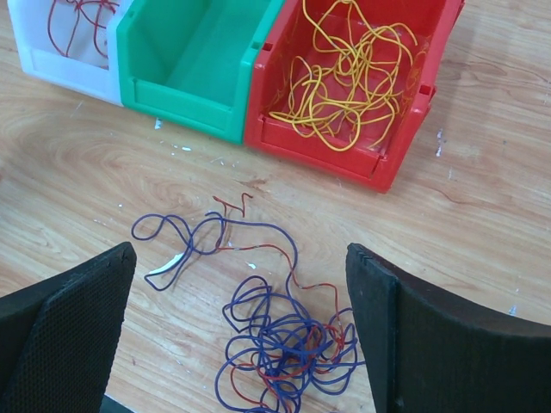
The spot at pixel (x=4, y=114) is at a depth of 14.7 inches.
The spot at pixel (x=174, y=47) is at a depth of 13.9 inches.
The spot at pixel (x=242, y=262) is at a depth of 11.9 inches.
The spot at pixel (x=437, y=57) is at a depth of 10.0 inches.
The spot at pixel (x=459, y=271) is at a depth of 11.2 inches.
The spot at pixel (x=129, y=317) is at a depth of 11.7 inches.
